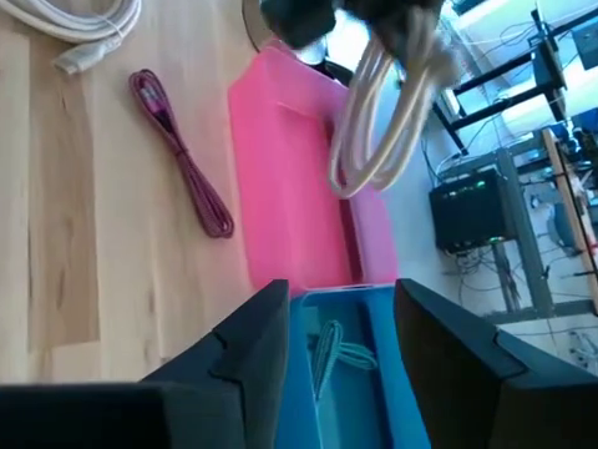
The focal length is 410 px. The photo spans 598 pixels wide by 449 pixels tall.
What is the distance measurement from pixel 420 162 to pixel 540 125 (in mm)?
1188

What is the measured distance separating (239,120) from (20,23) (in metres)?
0.198

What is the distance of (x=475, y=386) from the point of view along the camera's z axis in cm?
6.4

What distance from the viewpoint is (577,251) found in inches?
102.37

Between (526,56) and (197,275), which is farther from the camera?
(526,56)

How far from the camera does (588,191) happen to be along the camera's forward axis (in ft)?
10.205

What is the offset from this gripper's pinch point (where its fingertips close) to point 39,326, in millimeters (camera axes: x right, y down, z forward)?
(-181, 47, 154)

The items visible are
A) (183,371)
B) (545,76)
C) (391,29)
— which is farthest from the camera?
(545,76)

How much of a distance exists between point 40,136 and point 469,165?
3.194 metres

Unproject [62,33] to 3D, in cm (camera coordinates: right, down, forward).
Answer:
(-18.6, -15.0, 32.0)

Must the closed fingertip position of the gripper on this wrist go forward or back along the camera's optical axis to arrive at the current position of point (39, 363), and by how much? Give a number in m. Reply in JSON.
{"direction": "forward", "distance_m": 0.149}

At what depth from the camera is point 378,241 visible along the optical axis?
0.510 m

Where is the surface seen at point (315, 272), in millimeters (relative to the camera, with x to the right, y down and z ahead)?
(20, 57, 479)

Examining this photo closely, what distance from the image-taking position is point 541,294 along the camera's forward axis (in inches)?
104.01

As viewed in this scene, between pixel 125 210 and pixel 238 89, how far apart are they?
0.189 meters

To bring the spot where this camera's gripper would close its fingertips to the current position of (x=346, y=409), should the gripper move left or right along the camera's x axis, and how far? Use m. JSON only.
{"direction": "right", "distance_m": 0.041}

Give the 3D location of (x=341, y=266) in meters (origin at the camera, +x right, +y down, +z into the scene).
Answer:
(0.055, 0.053, 0.518)

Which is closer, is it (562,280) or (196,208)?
(196,208)

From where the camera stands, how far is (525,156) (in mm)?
3078

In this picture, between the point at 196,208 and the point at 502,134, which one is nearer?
the point at 196,208

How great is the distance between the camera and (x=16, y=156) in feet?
0.923

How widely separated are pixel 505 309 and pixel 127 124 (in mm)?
3190

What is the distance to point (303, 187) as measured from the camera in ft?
1.651

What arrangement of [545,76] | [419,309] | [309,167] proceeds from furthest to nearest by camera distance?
1. [545,76]
2. [309,167]
3. [419,309]

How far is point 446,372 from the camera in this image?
0.242 feet

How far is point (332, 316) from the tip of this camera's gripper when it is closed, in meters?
0.359

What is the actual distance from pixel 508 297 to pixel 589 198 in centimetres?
108.3
